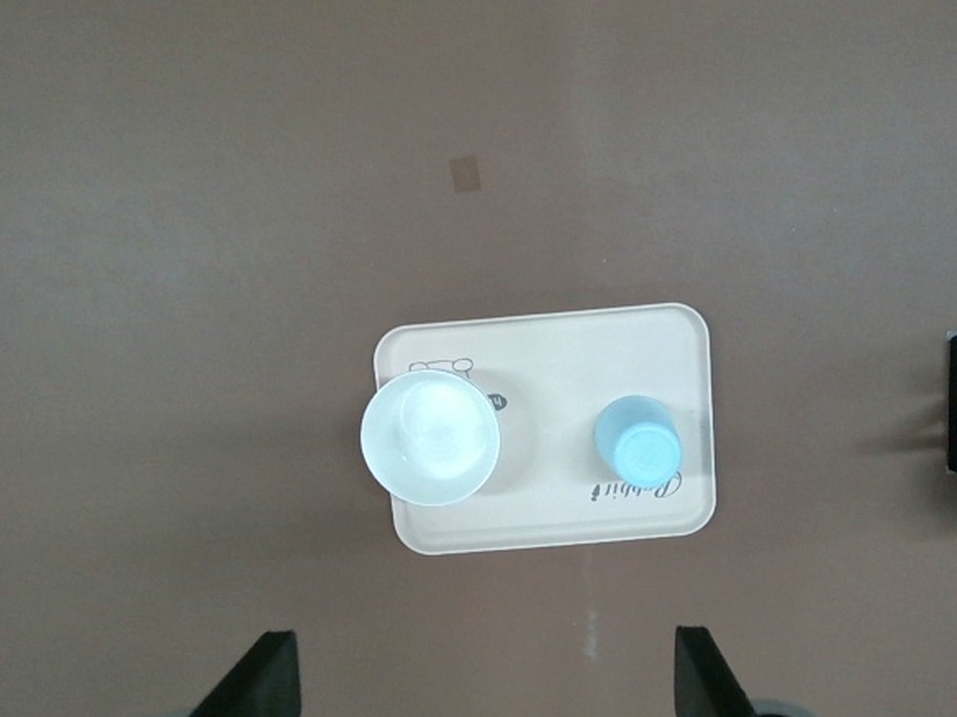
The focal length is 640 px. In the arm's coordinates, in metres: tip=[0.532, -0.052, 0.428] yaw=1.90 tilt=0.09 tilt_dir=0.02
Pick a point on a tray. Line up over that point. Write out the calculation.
Tray: pixel (548, 369)
Going straight down, the gripper lands at: (531, 384)
Error right in the image: about 0.015 m
Error up in the image: about 0.014 m
Image right, in the arm's axes = (cos(yaw), sin(yaw)) = (cos(1.90), sin(1.90)) = (-0.323, 0.946)
Image up, in the arm's axes = (-sin(yaw), cos(yaw)) = (-0.946, -0.323)
Move = error right * image right + error up * image up = 0.015 * (-0.323, 0.946) + 0.014 * (-0.946, -0.323) = (-0.018, 0.010) m
Goal = tip + move = (0.532, -0.052) + (-0.018, 0.010) = (0.514, -0.042) m
Distance to move = sqrt((-0.018)^2 + 0.010^2) = 0.021 m
Lined up before moving (within 0.02 m)? 0.021 >= 0.02, so no
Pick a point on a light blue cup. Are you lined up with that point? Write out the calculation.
Light blue cup: pixel (634, 434)
Going straight down, the gripper lands at: (531, 384)
Error right in the image: about 0.084 m
Error up in the image: about -0.028 m
Image right, in the arm's axes = (cos(yaw), sin(yaw)) = (cos(1.90), sin(1.90)) = (-0.323, 0.946)
Image up, in the arm's axes = (-sin(yaw), cos(yaw)) = (-0.946, -0.323)
Move = error right * image right + error up * image up = 0.084 * (-0.323, 0.946) + (-0.028) * (-0.946, -0.323) = (-0.001, 0.089) m
Goal = tip + move = (0.532, -0.052) + (-0.001, 0.089) = (0.531, 0.037) m
Distance to move = sqrt((-0.001)^2 + 0.089^2) = 0.089 m
Lined up (within 0.02 m)? 0.089 >= 0.02, so no
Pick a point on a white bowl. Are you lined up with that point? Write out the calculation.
White bowl: pixel (431, 426)
Going straight down, the gripper lands at: (531, 384)
Error right in the image: about -0.091 m
Error up in the image: about -0.034 m
Image right, in the arm's axes = (cos(yaw), sin(yaw)) = (cos(1.90), sin(1.90)) = (-0.323, 0.946)
Image up, in the arm's axes = (-sin(yaw), cos(yaw)) = (-0.946, -0.323)
Move = error right * image right + error up * image up = -0.091 * (-0.323, 0.946) + (-0.034) * (-0.946, -0.323) = (0.062, -0.075) m
Goal = tip + move = (0.532, -0.052) + (0.062, -0.075) = (0.594, -0.127) m
Distance to move = sqrt(0.062^2 + (-0.075)^2) = 0.097 m
Lined up (within 0.02 m)? 0.097 >= 0.02, so no
